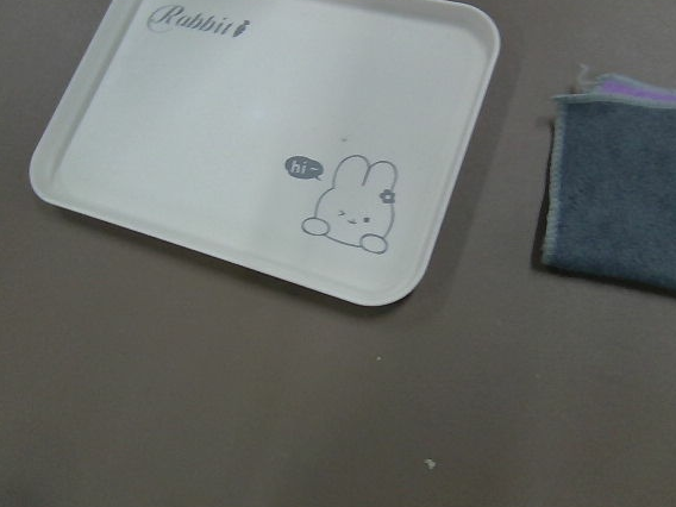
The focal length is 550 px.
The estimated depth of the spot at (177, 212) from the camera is 0.390 m.
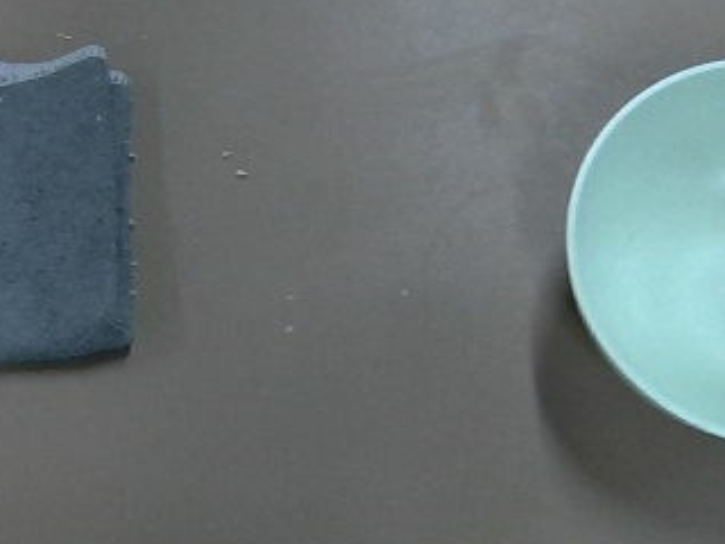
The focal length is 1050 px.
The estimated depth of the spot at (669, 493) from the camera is 0.379 m.
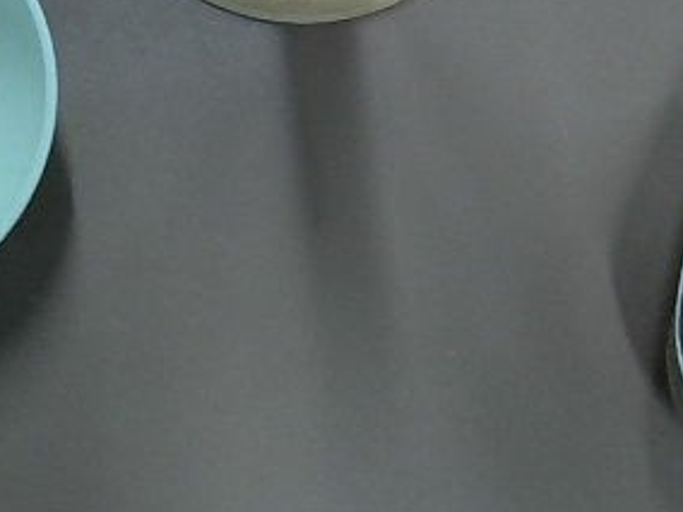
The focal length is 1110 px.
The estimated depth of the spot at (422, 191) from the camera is 0.383 m.
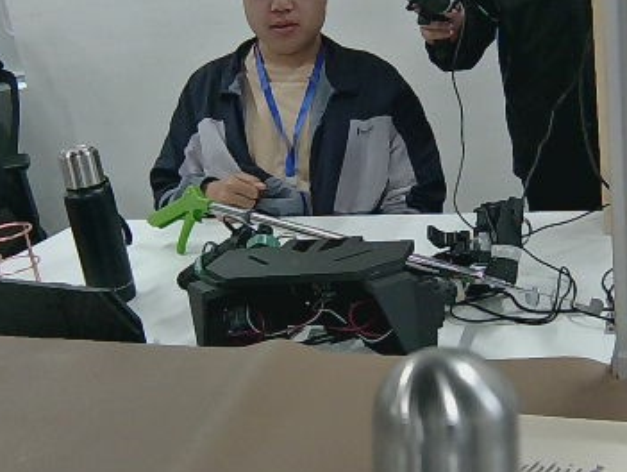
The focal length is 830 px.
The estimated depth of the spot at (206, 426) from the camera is 0.703 m.
